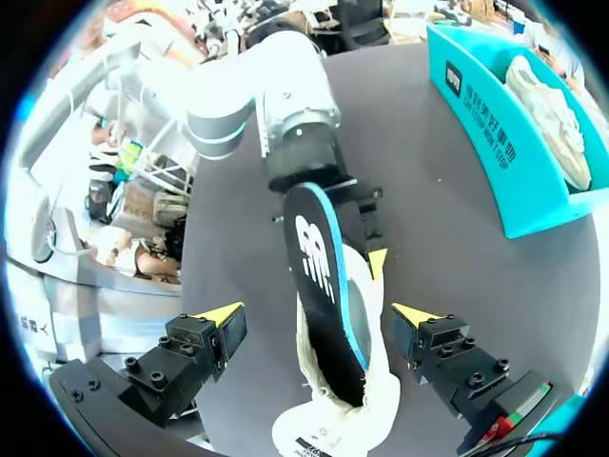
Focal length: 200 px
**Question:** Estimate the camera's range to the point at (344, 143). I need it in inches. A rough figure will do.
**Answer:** 13 in

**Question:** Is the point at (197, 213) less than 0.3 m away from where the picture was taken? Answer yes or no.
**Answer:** No

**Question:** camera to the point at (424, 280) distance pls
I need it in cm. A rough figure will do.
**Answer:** 23 cm

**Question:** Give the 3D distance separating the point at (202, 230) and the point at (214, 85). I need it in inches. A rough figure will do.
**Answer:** 13 in

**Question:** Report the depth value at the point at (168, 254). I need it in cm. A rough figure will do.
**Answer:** 150 cm

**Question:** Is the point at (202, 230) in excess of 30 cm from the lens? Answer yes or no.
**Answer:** Yes

